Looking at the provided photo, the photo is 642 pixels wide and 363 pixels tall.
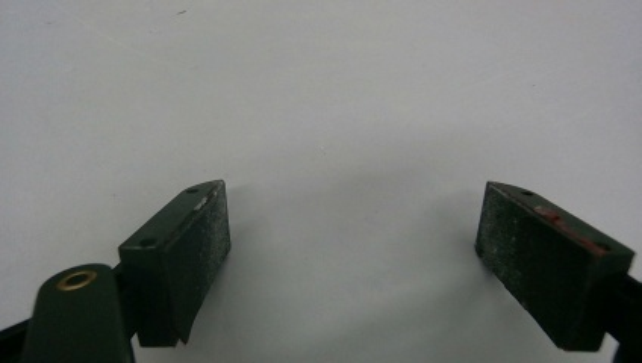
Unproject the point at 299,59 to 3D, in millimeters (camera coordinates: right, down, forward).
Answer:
(-10, -55, 147)

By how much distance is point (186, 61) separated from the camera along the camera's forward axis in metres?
0.148

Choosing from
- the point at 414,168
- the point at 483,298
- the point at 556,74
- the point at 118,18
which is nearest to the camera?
the point at 483,298

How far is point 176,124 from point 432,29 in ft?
0.406

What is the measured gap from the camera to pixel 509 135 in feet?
0.415

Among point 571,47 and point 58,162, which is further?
point 571,47

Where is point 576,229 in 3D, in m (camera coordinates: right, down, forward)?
(0.051, 0.009, 0.065)

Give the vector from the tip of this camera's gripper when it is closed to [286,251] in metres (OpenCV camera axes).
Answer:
(-0.021, 0.015, -0.006)

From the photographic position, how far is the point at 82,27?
0.159m

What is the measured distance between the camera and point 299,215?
0.113m

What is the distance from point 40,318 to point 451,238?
0.343 feet

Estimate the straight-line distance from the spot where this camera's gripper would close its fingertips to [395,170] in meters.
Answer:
0.022

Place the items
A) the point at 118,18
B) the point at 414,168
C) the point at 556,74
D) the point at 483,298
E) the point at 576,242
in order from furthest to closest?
the point at 118,18
the point at 556,74
the point at 414,168
the point at 483,298
the point at 576,242

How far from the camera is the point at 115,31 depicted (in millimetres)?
158

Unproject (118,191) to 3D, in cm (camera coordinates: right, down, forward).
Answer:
(-7.4, 0.3, 11.9)

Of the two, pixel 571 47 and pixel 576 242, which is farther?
pixel 571 47

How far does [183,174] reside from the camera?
4.77 inches

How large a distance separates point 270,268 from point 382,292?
0.118 ft

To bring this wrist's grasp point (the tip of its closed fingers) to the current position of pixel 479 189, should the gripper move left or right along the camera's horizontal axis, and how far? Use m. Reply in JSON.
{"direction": "right", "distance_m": 0.046}

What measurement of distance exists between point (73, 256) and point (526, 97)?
0.180 metres

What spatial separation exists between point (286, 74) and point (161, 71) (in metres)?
0.056

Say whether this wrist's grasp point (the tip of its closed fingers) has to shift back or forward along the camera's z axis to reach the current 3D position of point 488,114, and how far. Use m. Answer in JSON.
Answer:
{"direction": "forward", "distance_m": 0.018}

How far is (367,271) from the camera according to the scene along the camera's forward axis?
0.342ft

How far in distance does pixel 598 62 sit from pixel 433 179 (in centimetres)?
10.0

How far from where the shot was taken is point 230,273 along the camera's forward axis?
105mm

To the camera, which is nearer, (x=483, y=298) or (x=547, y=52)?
(x=483, y=298)

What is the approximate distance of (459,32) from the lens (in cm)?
15.4
